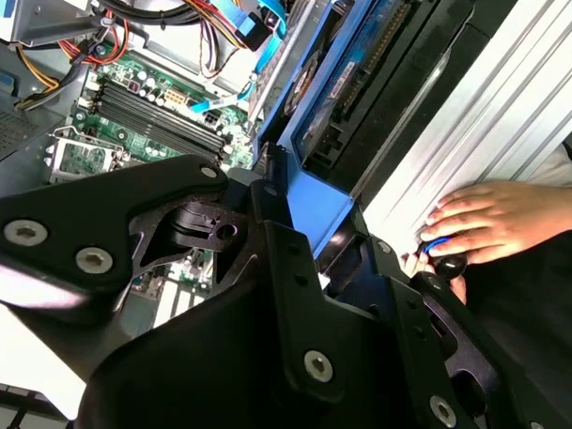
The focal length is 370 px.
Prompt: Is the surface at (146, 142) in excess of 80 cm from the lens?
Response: No.

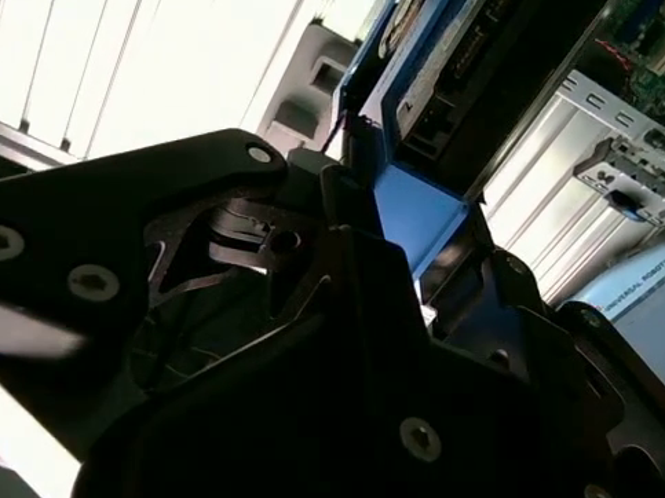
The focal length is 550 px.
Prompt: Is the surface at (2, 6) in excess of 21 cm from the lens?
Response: Yes.

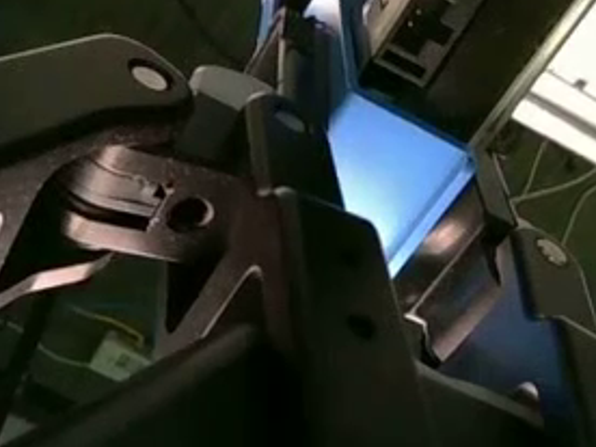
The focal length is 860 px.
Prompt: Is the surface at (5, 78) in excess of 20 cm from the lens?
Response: No.

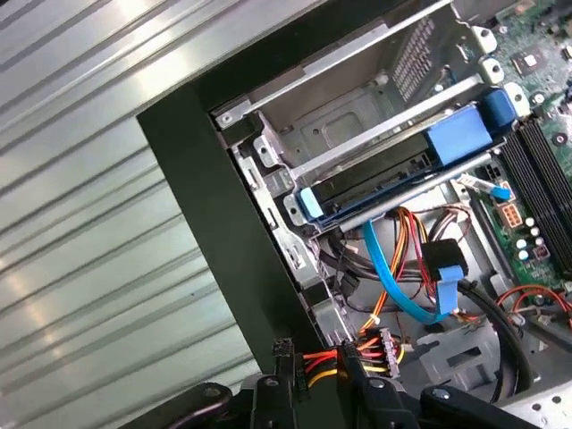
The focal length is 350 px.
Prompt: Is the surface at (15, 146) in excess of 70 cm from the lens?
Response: No.

